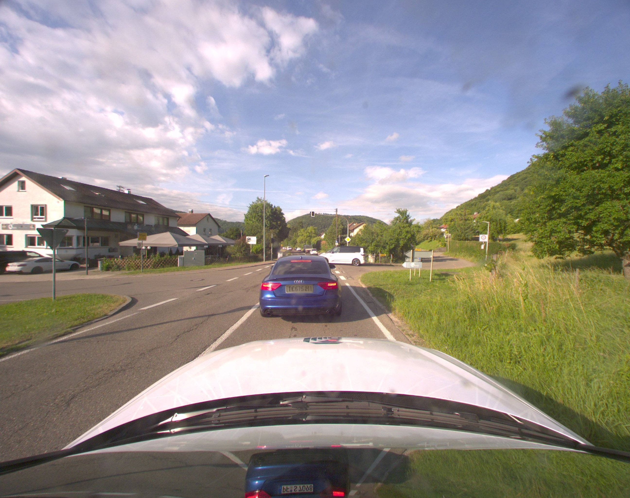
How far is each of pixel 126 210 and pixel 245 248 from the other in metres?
17.0

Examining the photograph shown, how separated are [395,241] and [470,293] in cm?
2124

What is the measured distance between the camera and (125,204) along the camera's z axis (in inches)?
1261

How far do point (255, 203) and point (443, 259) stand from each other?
59334 millimetres

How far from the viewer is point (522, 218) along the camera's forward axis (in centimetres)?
1059

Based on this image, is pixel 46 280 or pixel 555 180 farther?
pixel 46 280

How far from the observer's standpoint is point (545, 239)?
9920mm

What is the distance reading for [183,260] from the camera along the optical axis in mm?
22782

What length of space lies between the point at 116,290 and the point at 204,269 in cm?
959

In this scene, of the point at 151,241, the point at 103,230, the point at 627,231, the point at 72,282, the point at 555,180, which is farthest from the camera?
the point at 103,230

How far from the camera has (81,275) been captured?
19112mm

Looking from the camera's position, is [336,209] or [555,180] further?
[336,209]

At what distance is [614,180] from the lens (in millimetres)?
8211

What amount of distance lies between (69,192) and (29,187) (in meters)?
3.11

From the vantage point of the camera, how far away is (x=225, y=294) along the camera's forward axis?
835 centimetres

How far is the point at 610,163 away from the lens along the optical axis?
9117 millimetres

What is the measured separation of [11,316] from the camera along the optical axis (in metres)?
6.63

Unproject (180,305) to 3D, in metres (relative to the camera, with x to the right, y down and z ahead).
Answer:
(-3.98, 1.65, 6.77)

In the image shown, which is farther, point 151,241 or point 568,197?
point 151,241

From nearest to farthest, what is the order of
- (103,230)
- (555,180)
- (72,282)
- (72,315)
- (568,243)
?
(72,315)
(555,180)
(568,243)
(72,282)
(103,230)

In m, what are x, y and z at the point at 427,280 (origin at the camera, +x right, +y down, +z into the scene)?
(5.56, 1.64, 12.11)

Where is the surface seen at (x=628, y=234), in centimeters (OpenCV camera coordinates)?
(1042, -45, 794)

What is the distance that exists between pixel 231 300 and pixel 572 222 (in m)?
13.2
